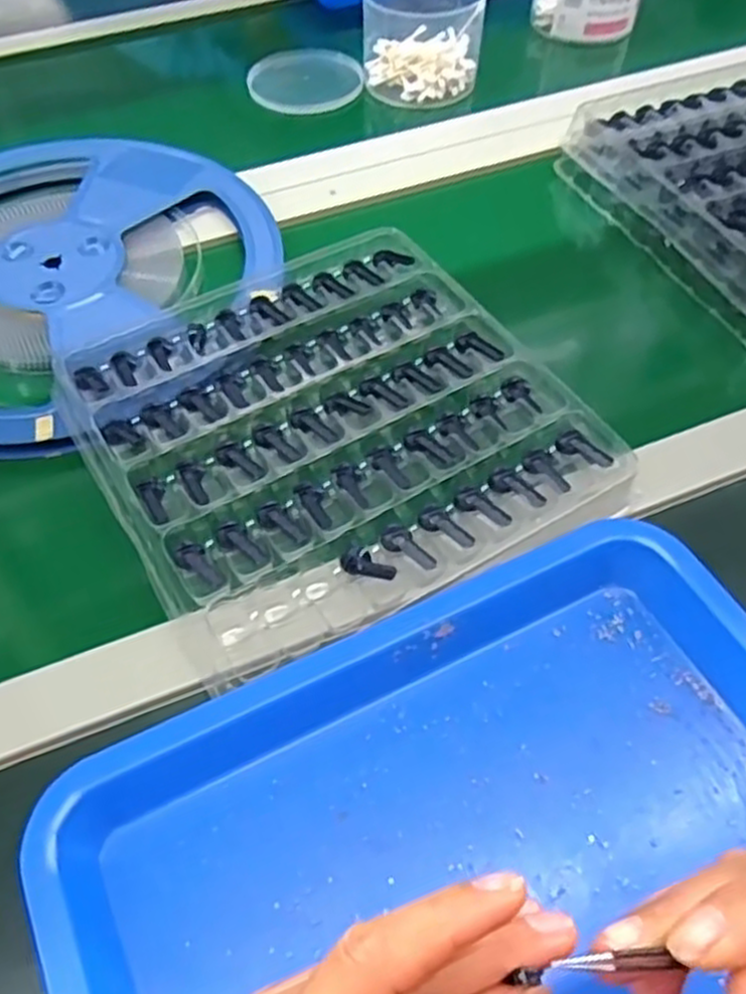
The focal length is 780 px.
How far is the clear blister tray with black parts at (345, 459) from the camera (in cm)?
45.6
